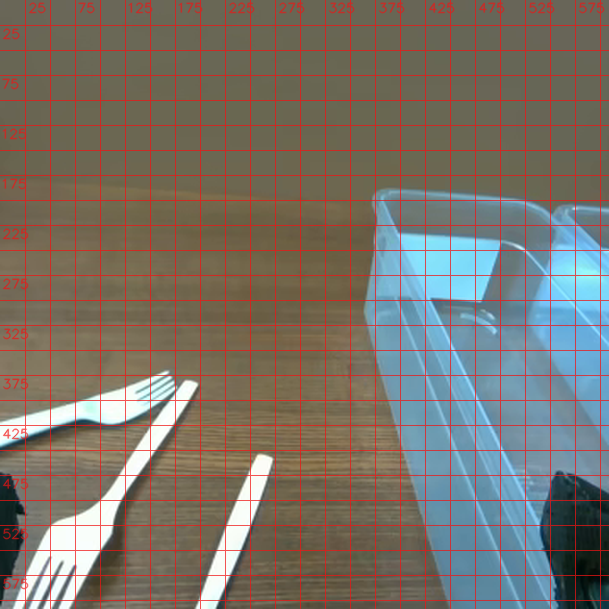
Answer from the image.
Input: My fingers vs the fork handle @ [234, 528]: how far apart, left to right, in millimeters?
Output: left 24
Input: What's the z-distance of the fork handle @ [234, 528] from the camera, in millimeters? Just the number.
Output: 273
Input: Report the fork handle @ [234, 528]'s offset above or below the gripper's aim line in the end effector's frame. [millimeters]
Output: down 147
